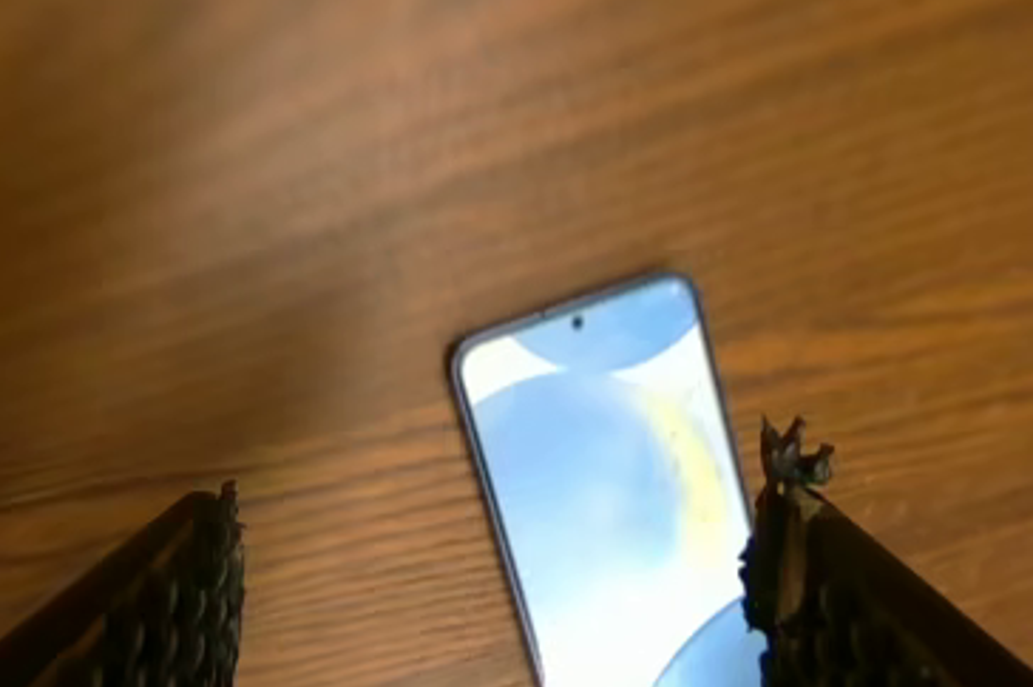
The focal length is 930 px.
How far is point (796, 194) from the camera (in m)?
0.286
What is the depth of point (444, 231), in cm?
25.6
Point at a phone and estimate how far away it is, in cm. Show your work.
Pixel: (594, 418)
Endpoints: (503, 551), (743, 491)
Span in pixels = √((743 - 503)² + (551 - 491)²) = 247 px
True span ≈ 7.6 cm
Depth = focal length · true span / span in pixels = 930 · 7.6 / 247 = 28.6 cm
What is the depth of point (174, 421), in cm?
23.8
